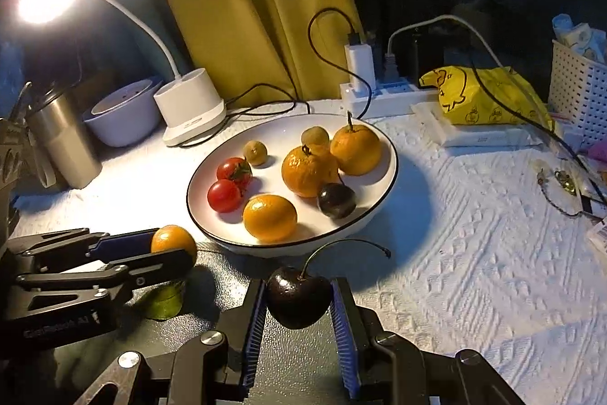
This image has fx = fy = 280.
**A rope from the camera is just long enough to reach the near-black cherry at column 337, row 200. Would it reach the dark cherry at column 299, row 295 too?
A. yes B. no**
A

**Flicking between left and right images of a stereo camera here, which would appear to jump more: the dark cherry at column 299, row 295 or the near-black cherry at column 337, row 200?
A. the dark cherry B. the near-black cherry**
A

